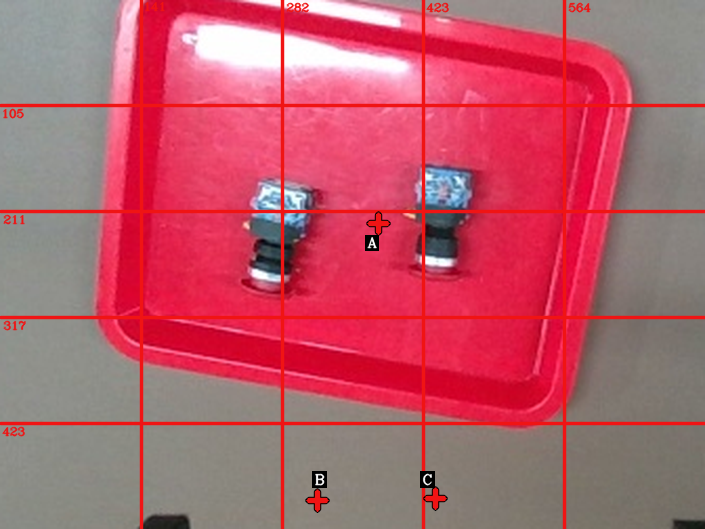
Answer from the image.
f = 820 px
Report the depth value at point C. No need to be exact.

Looking through the camera, point C is about 615 mm away.

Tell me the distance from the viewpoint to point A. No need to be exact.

Seen from the camera, point A lies at a depth of 576 mm.

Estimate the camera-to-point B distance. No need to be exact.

Relative to the camera, point B sits at a depth of 631 mm.

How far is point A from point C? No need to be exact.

The actual distance between point A and point C is close to 214 mm.

